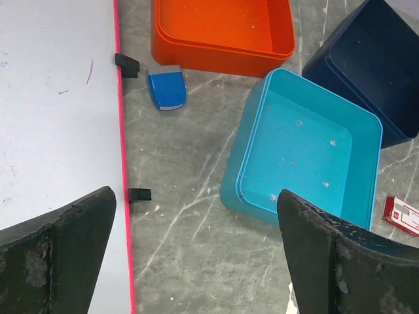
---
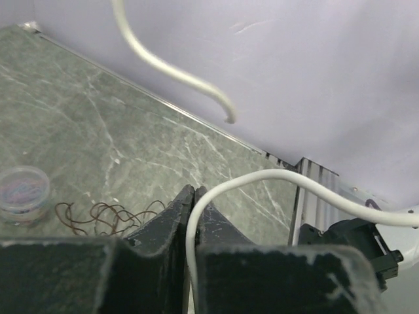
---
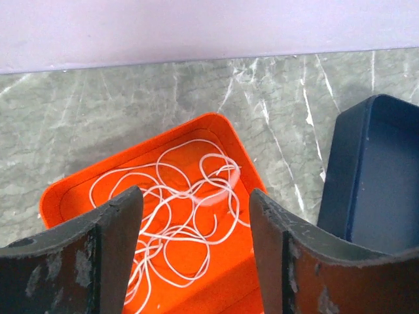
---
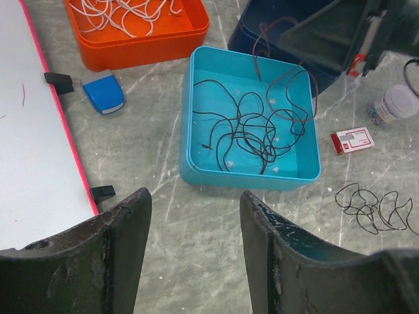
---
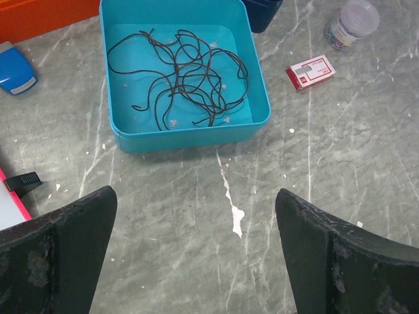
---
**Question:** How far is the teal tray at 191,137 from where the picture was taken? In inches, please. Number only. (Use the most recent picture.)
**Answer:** 12.9

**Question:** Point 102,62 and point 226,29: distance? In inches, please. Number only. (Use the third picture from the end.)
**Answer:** 5.7

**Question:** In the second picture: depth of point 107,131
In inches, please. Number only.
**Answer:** 19.8

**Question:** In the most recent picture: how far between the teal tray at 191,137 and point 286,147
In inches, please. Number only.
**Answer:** 5.6

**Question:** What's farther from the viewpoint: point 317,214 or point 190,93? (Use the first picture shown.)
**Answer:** point 190,93

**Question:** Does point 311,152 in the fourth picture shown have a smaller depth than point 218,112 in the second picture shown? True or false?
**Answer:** true

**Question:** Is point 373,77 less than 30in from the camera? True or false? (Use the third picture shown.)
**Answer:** true

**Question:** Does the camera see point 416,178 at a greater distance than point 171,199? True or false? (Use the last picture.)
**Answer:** true

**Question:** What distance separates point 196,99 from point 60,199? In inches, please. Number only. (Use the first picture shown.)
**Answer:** 8.3

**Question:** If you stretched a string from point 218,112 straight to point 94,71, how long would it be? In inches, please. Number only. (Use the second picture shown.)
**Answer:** 11.2

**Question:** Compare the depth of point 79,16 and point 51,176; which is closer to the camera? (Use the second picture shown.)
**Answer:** point 51,176

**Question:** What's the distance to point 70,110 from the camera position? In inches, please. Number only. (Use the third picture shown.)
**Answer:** 12.0

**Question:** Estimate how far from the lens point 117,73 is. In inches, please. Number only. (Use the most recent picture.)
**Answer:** 14.2

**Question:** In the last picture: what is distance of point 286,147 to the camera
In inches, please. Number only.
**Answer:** 15.5

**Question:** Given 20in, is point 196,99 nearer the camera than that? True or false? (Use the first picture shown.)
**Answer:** true

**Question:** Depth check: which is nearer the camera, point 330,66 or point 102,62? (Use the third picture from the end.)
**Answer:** point 102,62

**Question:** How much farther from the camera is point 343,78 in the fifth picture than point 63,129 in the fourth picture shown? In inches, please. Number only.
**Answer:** 5.0

